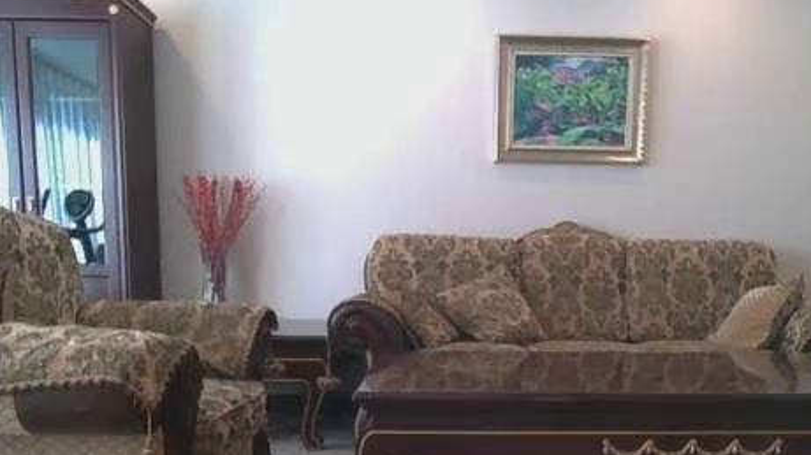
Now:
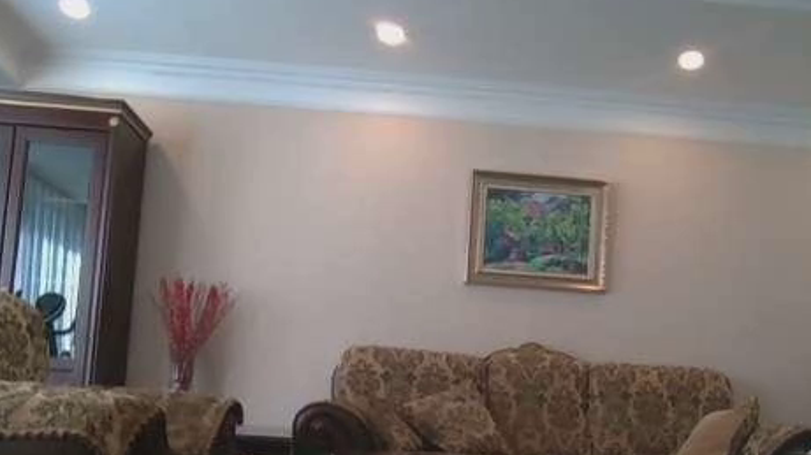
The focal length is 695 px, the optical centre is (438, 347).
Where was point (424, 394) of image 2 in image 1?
[458, 282]
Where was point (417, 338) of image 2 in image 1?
[448, 222]
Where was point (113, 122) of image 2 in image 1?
[113, 9]
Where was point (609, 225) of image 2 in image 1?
[648, 89]
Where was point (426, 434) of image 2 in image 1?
[461, 324]
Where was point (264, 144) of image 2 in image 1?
[275, 21]
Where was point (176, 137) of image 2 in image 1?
[182, 19]
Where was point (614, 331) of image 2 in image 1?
[653, 204]
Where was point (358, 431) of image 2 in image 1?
[392, 327]
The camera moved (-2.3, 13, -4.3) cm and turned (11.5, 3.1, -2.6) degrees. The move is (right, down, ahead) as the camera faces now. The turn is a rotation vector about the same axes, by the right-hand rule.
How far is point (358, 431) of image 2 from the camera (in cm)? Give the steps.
Match in image 1: (392, 327)
Lens distortion: small
Corrected for the turn = (392, 327) rotated by (-11.5, -3.1, 2.6) degrees = (351, 465)
Disparity in y = 465 - 431 = 34 px
Pixels from centre = 465 - 347 = 118 px
Depth = (focal length · move down - pixels from centre · move ahead) / disparity = (695 · 13 - 118 · (-4.3)) / 34 = (9035 - (-507.4)) / 34 = 9542.4 / 34 = 280.7 cm
